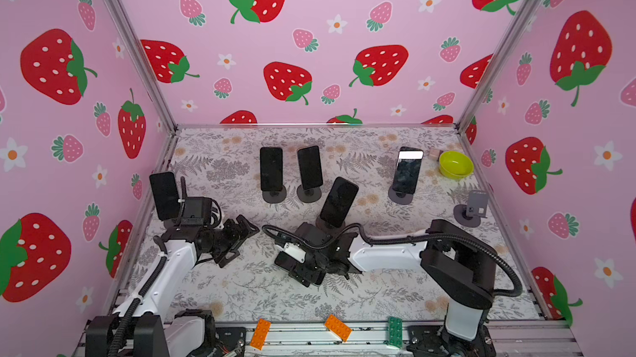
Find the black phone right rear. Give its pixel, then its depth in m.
(409, 162), 0.959 m
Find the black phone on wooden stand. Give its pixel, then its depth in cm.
(336, 206), 101.6 cm
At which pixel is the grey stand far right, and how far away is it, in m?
(477, 207), 0.926 m
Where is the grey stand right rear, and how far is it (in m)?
(401, 198), 1.022 m
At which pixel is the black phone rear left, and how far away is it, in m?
(272, 164), 0.952 m
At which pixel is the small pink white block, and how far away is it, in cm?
(434, 153), 112.0 cm
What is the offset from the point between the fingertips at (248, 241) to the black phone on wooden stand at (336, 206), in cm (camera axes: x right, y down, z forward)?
26.4, -7.1, 16.2
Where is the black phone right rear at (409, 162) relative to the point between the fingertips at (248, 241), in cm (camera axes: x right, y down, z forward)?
48.6, -22.0, 10.5
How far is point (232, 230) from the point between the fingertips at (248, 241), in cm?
10.8
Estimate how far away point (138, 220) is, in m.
1.019
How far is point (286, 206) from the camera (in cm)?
100.6
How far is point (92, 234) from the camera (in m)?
0.803
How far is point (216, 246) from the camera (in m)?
0.724
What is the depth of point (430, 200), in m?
1.022
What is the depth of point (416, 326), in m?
0.775
